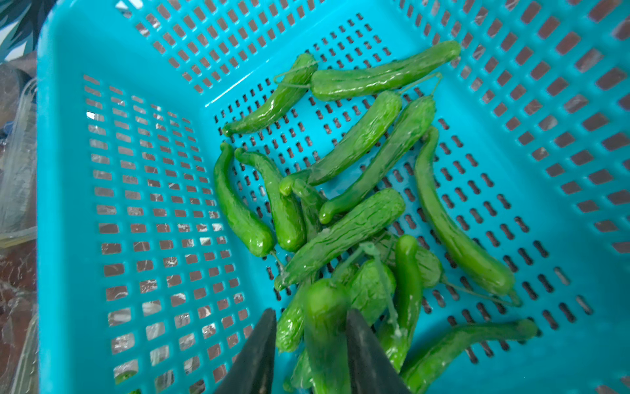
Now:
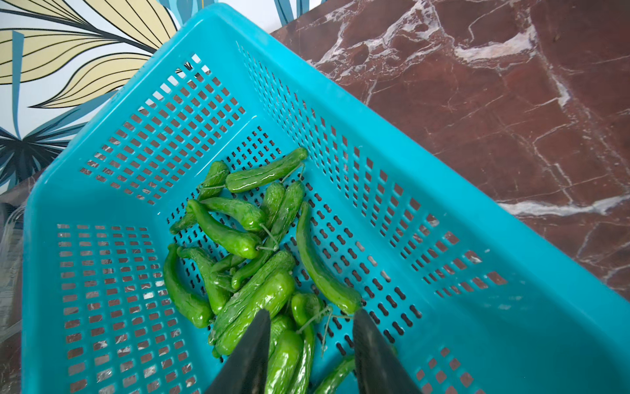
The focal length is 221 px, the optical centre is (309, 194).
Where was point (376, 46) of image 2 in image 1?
out of view
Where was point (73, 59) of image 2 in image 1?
out of view
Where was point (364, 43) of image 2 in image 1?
out of view
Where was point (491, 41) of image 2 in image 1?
out of view
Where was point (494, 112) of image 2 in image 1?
out of view
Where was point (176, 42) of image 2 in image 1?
out of view
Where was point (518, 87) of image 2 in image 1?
out of view
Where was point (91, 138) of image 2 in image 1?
out of view
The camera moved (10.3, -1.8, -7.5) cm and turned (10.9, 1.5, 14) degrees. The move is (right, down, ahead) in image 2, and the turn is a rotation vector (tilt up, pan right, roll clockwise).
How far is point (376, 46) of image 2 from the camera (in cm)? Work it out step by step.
Match in image 1: out of view, so can't triangulate
Depth by eye ~ 26.7 cm
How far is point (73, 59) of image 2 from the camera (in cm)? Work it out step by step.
Match in image 1: out of view, so can't triangulate
Depth by eye ~ 33.5 cm
